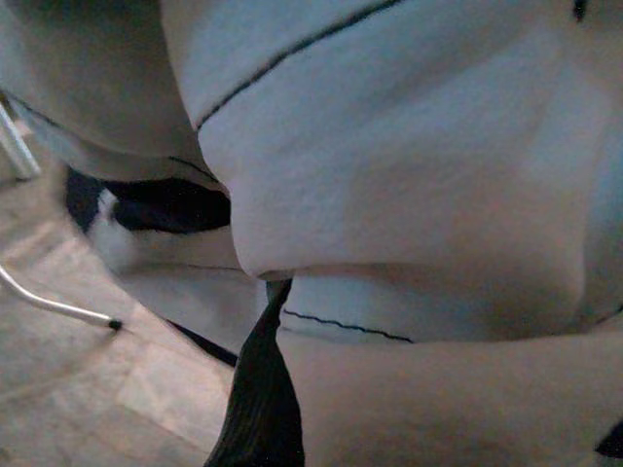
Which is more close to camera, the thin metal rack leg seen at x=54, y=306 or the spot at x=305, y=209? The spot at x=305, y=209.
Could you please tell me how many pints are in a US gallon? Eight pints
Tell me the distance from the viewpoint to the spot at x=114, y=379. 79.3 cm.
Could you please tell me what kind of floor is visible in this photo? A light brownish tiled floor
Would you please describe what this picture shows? It is a blurry close-up of pale, folded fabric with dark stitching and a dark strap-like piece, with a tiled floor and thin metal legs visible at the left.
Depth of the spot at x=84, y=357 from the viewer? 83.0 cm.
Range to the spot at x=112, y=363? 82.0 cm.
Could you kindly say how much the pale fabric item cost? I can't tell its price from the photo
